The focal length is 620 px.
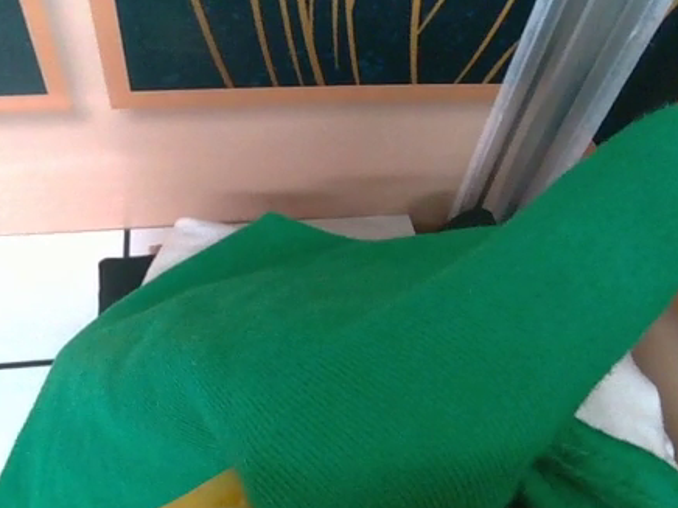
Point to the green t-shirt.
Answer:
[409,395]

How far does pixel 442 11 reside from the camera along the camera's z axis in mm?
317

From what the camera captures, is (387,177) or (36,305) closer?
(36,305)

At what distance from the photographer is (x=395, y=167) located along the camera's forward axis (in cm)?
39.7

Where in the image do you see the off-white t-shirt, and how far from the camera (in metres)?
[627,403], 0.235 metres

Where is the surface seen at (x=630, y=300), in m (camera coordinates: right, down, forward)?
(0.034, 0.006, 0.075)

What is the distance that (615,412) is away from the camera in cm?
23.2

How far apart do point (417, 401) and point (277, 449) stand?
1.7 centimetres

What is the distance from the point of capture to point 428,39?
329 mm

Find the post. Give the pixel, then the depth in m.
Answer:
(573, 53), 0.316 m

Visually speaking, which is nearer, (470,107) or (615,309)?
(615,309)

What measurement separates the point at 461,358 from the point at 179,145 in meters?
0.310

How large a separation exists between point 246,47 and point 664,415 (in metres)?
0.265

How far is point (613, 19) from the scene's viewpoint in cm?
29.9

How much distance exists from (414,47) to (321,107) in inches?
2.33

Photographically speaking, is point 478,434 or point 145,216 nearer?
point 478,434

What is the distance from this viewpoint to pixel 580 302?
0.243 feet

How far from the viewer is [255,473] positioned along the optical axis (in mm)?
69

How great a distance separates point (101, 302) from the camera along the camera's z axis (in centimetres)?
29.8

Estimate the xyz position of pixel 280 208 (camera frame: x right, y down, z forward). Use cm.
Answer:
(-4.0, -3.0, 41.2)
